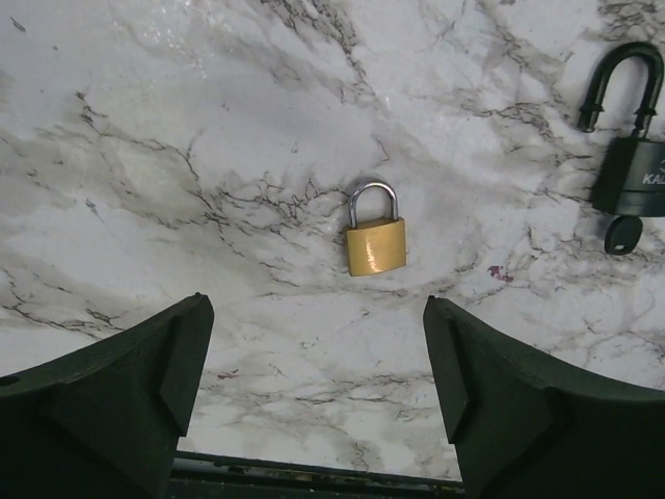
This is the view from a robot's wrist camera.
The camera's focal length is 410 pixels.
If a robot wrongly reported which side of the black padlock at 629,189 the brass padlock at 377,241 is on, what did it report, left or right?
Right

A point further along the ray from the brass padlock at 377,241 past the black padlock at 629,189 lies on which side of the black padlock at 629,189, left or right?
Right

